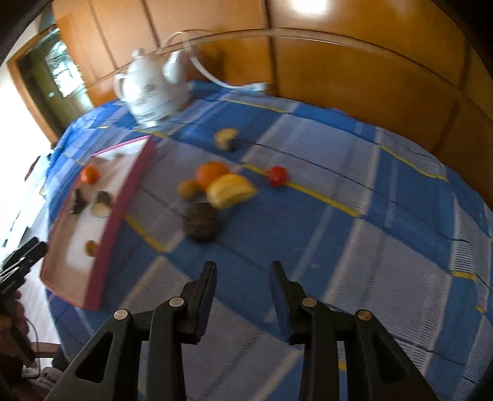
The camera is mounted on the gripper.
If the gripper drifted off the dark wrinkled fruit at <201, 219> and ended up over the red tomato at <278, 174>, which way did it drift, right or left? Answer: right
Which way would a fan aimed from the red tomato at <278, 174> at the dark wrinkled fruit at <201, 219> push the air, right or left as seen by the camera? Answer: left
